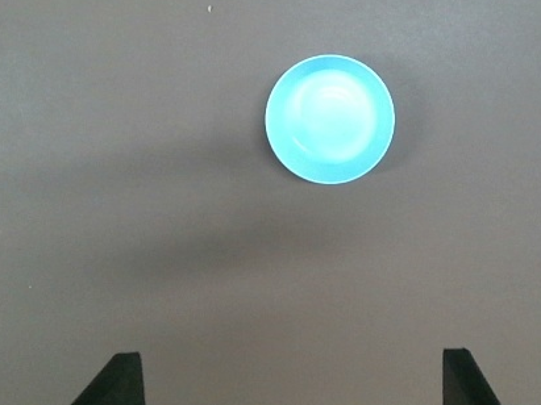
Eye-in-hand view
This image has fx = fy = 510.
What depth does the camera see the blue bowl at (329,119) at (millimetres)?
Roughly 505 millimetres from the viewpoint.
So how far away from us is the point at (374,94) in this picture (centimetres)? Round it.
The depth is 48 centimetres.
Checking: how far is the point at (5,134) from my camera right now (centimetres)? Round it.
The depth is 56 centimetres.
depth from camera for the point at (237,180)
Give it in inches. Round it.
Roughly 21 inches from the viewpoint.
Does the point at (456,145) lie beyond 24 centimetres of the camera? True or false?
true
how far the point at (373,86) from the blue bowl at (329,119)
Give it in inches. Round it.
I get 2 inches.
